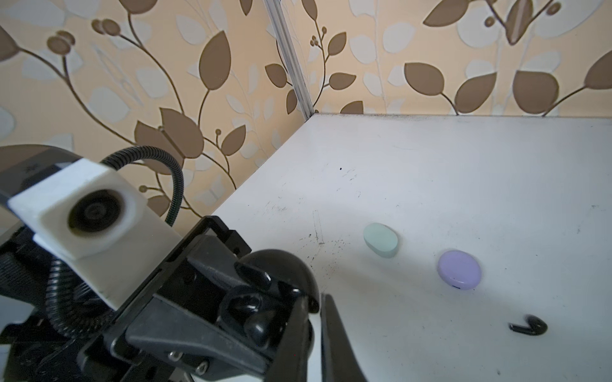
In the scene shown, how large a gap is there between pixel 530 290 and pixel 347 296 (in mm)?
227

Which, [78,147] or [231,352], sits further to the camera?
[78,147]

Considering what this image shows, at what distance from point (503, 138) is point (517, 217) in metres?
0.200

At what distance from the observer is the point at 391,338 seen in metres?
0.274

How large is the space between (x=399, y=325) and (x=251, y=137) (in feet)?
2.078

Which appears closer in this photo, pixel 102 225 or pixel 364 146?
pixel 102 225

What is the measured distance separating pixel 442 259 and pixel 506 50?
17.44 inches

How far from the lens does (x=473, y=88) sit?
0.517 metres

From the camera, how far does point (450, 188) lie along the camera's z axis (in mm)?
402

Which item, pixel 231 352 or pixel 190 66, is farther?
pixel 190 66

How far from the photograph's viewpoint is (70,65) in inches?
15.66

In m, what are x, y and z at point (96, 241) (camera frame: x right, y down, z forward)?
(-0.101, 0.025, 0.099)

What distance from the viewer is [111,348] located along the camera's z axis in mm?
110

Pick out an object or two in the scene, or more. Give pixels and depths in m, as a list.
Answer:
- closed lilac case (460, 269): 0.287 m
- closed mint case (381, 241): 0.345 m

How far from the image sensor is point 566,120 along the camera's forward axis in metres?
0.427

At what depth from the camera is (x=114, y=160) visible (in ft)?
0.443

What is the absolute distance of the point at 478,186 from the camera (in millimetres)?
386

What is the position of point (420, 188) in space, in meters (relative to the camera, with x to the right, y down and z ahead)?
(0.210, 0.006, 0.424)
